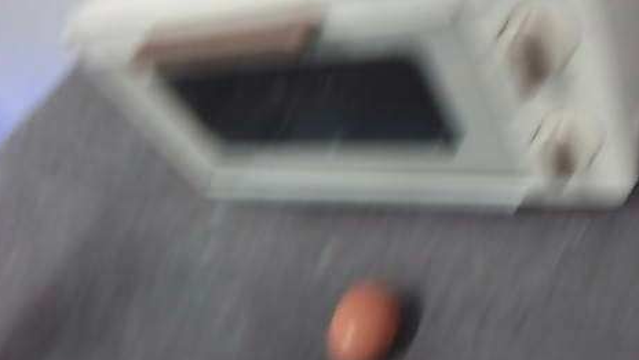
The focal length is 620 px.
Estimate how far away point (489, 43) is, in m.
0.320
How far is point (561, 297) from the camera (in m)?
0.384
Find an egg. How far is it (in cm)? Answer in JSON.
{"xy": [364, 327], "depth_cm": 38.3}
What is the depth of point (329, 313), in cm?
44.8
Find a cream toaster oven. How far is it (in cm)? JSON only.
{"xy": [459, 58], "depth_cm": 33.7}
